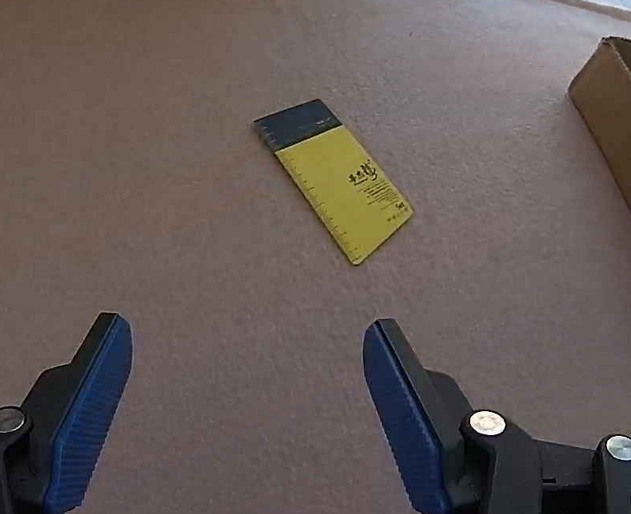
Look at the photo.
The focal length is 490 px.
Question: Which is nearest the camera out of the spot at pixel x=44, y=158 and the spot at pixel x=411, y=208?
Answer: spot at pixel x=44, y=158

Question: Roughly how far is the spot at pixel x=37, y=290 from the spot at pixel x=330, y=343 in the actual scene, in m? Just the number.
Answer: 0.141

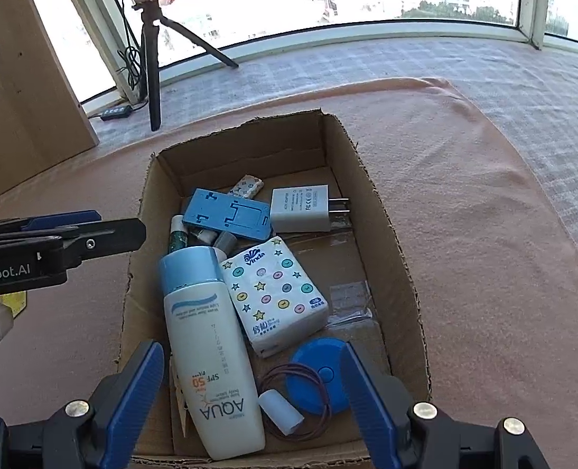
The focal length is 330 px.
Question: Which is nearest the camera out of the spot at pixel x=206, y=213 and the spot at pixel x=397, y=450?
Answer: spot at pixel x=397, y=450

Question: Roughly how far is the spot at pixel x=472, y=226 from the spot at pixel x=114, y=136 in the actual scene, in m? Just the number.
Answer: 0.501

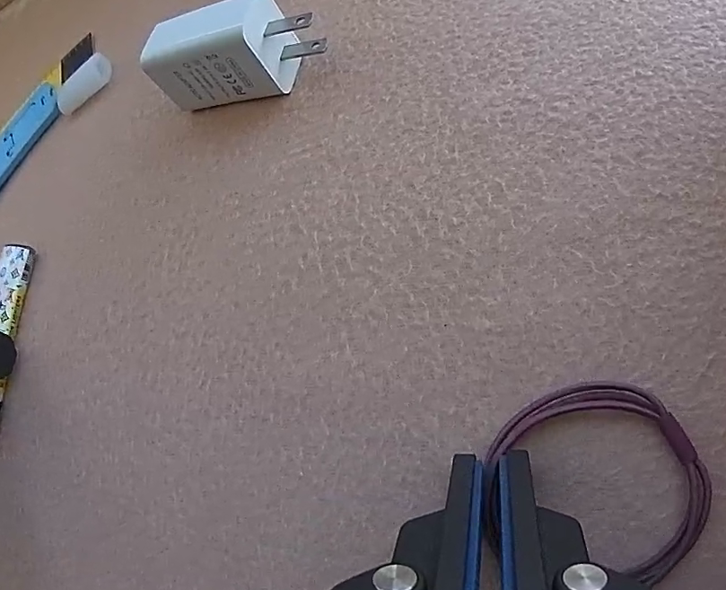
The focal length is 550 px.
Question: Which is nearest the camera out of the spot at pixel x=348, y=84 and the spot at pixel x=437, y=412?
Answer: spot at pixel x=437, y=412

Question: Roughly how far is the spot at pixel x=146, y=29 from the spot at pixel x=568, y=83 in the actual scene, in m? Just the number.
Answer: 0.209

